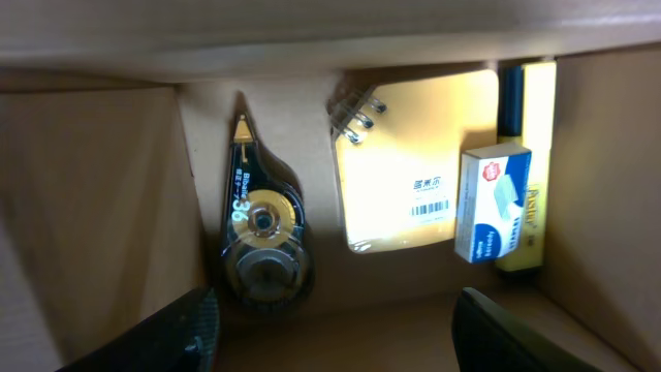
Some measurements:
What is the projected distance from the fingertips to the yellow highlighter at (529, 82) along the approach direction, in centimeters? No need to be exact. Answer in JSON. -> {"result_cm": 9}
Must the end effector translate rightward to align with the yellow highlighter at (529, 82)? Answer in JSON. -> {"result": true}
